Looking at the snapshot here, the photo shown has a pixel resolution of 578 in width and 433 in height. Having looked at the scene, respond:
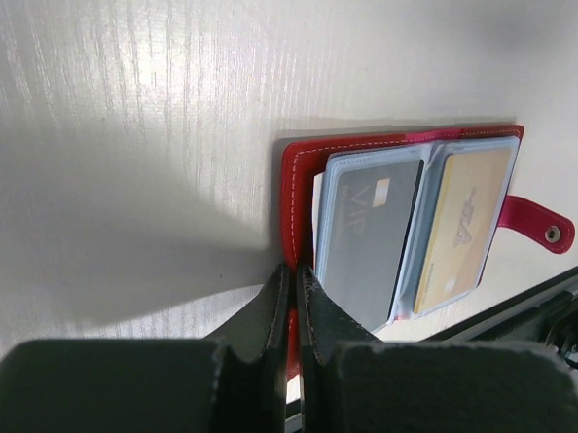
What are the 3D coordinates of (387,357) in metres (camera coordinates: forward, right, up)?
(0.032, 0.008, -0.012)

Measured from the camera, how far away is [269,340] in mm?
78

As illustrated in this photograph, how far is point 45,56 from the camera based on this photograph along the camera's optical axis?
8.7 cm

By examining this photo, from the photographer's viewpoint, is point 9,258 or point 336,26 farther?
point 336,26

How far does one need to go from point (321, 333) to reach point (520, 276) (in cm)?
27.9

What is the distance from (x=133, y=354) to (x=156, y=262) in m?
0.093

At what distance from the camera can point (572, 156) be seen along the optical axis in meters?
0.269

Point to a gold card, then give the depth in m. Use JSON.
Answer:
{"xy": [460, 228], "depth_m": 0.194}

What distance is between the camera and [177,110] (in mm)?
107

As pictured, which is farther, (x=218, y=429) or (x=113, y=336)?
(x=113, y=336)

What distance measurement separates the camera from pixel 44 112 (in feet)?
0.298

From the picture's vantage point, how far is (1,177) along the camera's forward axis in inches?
3.58

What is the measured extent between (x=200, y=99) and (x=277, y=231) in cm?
5.5

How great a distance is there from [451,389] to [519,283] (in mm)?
322

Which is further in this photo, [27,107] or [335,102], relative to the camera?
[335,102]

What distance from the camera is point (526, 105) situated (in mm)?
210

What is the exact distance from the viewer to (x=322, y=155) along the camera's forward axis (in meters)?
0.135

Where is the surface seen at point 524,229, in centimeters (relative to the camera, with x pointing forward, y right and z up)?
(22.1, 13.9, -0.7)

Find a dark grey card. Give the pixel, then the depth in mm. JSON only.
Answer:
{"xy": [368, 223], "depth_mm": 153}
